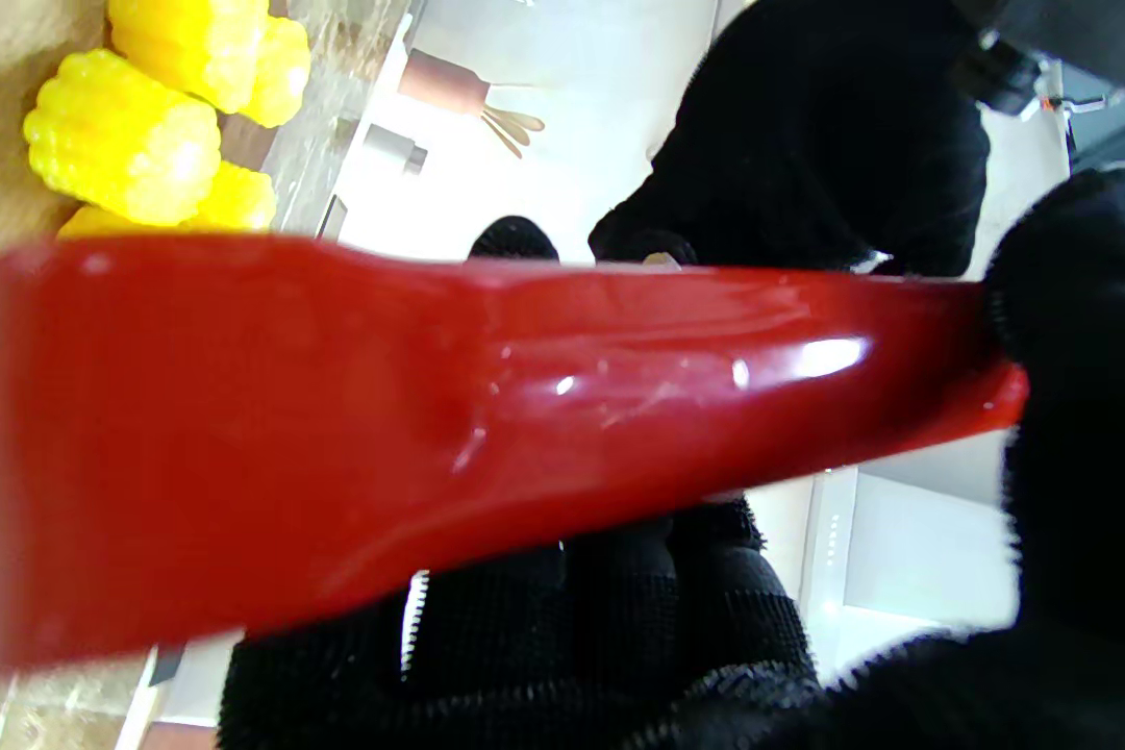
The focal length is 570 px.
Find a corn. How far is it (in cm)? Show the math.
Pixel: (121, 133)
Edges: (92, 201), (157, 82)
Apparent size = sqrt((157 - 92)^2 + (201 - 82)^2) = 136 px
Physical size ≈ 4.3 cm
Distance = focal length * physical size / apparent size = 570 * 4.3 / 136 = 18.0 cm
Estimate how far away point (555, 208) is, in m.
0.742
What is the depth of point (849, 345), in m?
0.081
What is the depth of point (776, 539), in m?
0.758
